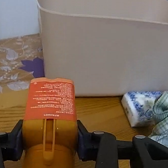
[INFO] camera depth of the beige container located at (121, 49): 21.8 cm.
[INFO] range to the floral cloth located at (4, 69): 30.9 cm.
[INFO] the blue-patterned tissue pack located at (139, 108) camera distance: 24.2 cm.
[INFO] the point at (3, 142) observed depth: 9.5 cm.
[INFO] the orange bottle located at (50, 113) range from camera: 11.6 cm.
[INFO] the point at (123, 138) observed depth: 22.4 cm.
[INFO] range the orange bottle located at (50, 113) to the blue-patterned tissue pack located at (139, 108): 15.9 cm.
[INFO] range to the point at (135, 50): 22.2 cm.
